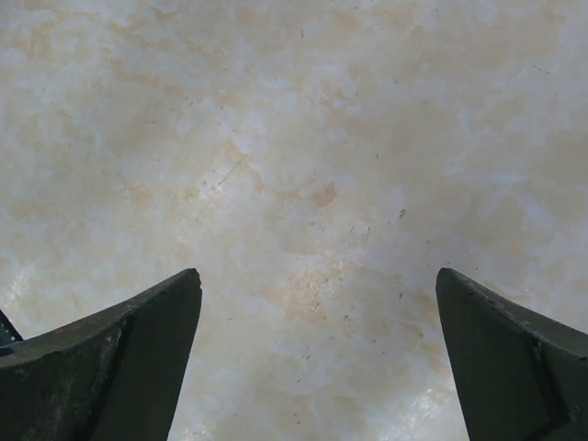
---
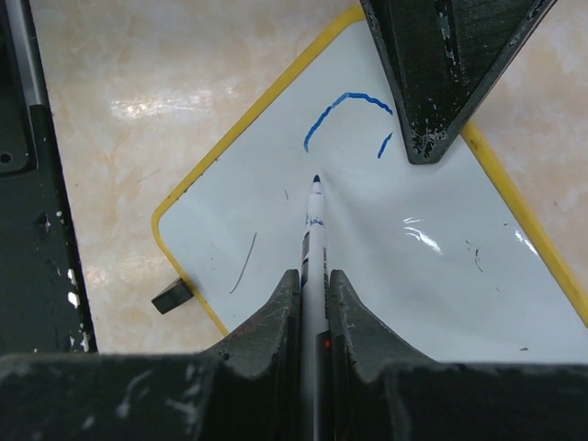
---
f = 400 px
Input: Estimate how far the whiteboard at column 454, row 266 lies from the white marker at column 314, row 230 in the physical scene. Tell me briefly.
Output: I'd say 6.7 centimetres.
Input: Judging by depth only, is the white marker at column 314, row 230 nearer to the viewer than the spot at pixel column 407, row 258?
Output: yes
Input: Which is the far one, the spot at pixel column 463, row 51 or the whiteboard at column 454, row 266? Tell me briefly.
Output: The whiteboard at column 454, row 266 sits farther back.
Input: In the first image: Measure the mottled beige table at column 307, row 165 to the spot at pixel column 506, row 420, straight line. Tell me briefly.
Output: Around 23.1 centimetres.
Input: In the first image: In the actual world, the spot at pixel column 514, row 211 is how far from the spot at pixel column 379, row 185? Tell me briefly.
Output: Just about 9.0 centimetres.
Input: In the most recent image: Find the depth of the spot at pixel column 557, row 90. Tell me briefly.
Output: Somewhere near 34.9 centimetres.
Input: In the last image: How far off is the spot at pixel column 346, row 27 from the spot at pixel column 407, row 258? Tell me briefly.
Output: It comes to 10.3 centimetres.
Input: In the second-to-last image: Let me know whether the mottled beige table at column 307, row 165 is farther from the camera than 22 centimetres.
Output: yes
